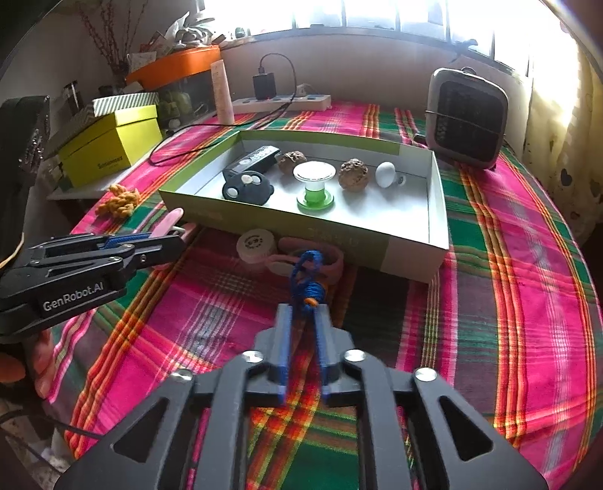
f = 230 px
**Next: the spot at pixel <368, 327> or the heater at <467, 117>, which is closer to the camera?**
The spot at pixel <368, 327>

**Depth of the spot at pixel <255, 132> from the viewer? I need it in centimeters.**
26.4 centimeters

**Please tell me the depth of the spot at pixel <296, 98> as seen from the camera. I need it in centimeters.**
43.8 centimeters

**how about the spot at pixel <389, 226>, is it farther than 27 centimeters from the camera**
No

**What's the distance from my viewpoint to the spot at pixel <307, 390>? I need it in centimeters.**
10.6 centimeters

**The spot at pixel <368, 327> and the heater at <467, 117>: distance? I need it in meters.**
0.290 meters

